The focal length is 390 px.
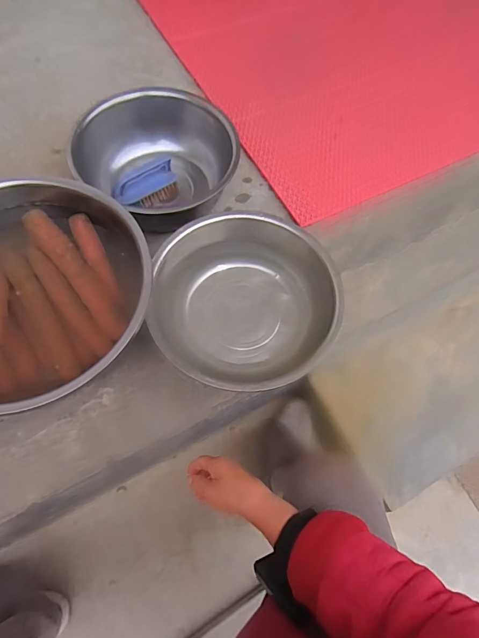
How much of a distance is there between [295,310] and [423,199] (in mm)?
395

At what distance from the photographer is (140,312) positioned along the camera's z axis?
0.537 m

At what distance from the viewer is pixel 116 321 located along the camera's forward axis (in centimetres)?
59.6

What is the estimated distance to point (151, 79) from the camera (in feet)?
2.891

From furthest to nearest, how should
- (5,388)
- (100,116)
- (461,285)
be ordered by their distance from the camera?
1. (461,285)
2. (100,116)
3. (5,388)

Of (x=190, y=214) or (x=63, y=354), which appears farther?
(x=190, y=214)

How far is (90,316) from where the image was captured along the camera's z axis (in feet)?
1.958

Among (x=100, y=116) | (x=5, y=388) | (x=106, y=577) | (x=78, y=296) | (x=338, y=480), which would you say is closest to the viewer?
(x=338, y=480)

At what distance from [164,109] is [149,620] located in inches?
39.15

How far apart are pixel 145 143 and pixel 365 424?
0.699 meters

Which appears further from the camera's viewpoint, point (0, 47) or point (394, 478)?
point (0, 47)

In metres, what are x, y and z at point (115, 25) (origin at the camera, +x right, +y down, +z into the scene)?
(-0.307, -0.729, 0.960)

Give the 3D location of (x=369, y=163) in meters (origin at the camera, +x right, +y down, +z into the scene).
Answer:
(0.290, -0.349, 0.867)

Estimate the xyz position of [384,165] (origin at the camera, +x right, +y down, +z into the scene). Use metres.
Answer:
(0.321, -0.340, 0.858)

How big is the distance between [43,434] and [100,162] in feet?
1.581

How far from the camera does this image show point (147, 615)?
2.557ft

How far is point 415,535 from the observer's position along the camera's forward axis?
86.2 cm

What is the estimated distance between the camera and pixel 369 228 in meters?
0.764

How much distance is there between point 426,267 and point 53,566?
0.951 m

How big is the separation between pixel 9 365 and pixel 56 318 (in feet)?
0.303

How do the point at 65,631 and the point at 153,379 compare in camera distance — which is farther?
the point at 65,631

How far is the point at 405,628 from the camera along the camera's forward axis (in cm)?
31.2

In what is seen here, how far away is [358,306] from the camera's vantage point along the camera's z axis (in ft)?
2.330
